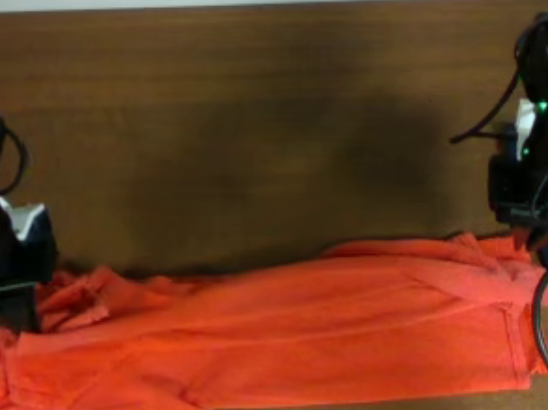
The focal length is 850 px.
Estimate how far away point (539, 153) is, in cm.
75.3
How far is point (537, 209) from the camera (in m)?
0.79
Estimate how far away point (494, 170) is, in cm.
81.4
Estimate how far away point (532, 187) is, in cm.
78.2
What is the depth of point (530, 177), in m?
0.78
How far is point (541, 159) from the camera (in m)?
0.76
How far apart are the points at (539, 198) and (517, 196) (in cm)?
2.0
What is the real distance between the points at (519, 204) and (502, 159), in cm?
5.9
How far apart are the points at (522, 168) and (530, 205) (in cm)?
3.5
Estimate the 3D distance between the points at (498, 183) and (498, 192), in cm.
1.2
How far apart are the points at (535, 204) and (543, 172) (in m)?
0.04
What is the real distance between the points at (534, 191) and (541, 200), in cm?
1.2
